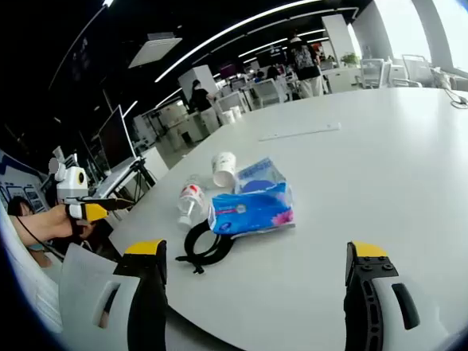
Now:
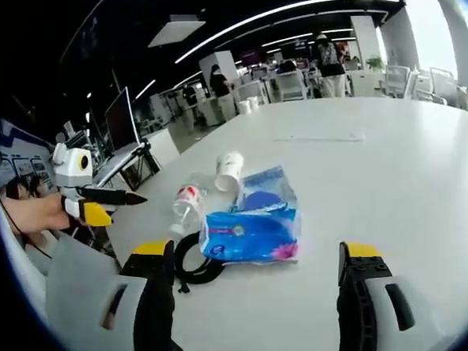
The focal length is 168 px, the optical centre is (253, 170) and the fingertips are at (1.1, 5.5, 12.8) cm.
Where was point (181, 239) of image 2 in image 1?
[190, 229]
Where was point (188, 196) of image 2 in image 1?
[191, 192]
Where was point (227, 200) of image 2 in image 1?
[226, 192]
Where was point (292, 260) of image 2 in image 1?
[290, 224]
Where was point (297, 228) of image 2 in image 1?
[289, 198]
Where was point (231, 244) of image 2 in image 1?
[236, 220]
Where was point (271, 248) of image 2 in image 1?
[270, 217]
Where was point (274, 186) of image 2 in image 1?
[265, 174]
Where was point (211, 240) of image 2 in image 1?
[218, 220]
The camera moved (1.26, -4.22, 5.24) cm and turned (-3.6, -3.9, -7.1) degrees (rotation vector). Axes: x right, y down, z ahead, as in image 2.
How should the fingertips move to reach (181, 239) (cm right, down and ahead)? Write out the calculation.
In image 1: (190, 229)
Lens distortion: too large to triangulate
Depth ≈ 27.2 cm
Right of the camera ≈ -13.4 cm
Down from the camera ≈ 13.0 cm
Offset = (right, down, depth) - fingertips = (-13.4, 13.0, 27.2) - (1.1, 5.5, 12.8) = (-14.5, 7.5, 14.4) cm
Between the fingers? no
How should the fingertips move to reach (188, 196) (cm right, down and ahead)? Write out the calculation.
In image 1: (191, 192)
Lens distortion: small
With the camera's turn undone = (191, 192) rotated by (3.6, 3.9, 7.1) degrees = (202, 174)
Parallax in y = 174 - 196 = -22 px
Pixels from centre = 174 - 170 = 4 px
Depth = (focal length · move down - pixels from centre · move ahead) / parallax = (168 · (-4.22) - 4 · 5.24) / (-22) = (-708.96 - 20.96) / (-22) = -729.92 / (-22) = 33.2 cm
Right of the camera ≈ -13.8 cm
Down from the camera ≈ 5.5 cm
Offset = (right, down, depth) - fingertips = (-13.8, 5.5, 33.2) - (1.1, 5.5, 12.8) = (-14.9, 0.0, 20.4) cm
Between the fingers? no
